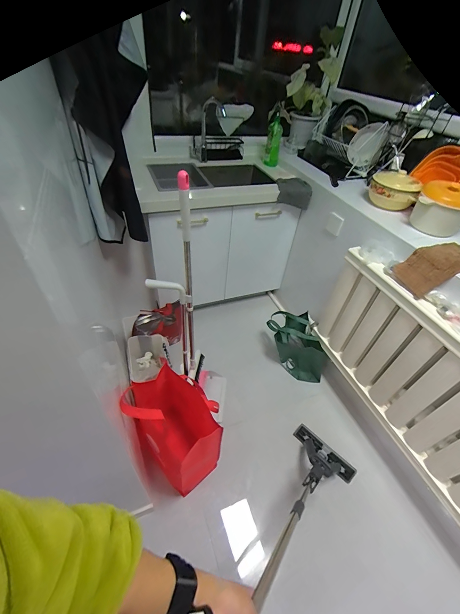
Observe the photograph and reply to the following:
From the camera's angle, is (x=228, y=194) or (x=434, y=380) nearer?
(x=434, y=380)

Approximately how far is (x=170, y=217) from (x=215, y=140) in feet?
1.93

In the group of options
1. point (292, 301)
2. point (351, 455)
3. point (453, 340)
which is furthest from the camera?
point (292, 301)

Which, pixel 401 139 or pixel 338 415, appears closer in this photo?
pixel 401 139

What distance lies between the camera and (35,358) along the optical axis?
412 millimetres

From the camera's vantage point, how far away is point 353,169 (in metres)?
1.39

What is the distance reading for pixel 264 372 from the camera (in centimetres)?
153.7

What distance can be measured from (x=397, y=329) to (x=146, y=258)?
116.9 centimetres

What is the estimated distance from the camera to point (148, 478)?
106.0 centimetres

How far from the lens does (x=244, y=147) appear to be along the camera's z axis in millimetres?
1513

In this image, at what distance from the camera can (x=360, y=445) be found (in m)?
1.33

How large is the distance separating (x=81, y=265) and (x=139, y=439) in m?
0.82

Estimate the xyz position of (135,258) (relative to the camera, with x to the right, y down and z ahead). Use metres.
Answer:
(-0.473, -0.241, 1.370)

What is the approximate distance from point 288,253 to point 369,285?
67.6cm

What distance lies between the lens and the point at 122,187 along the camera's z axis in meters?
1.02

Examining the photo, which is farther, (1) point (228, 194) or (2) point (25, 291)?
(1) point (228, 194)

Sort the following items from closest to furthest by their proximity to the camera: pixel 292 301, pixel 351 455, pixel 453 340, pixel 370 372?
pixel 453 340 < pixel 370 372 < pixel 351 455 < pixel 292 301

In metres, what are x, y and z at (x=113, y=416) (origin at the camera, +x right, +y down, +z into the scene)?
(-0.281, 0.264, 0.658)

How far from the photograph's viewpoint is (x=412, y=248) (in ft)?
3.21

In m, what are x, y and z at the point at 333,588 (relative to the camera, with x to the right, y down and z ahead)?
(0.365, 0.992, 0.965)

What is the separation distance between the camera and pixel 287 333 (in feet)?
4.71

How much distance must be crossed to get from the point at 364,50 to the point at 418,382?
1.72 m

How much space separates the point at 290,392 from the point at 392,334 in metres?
0.66
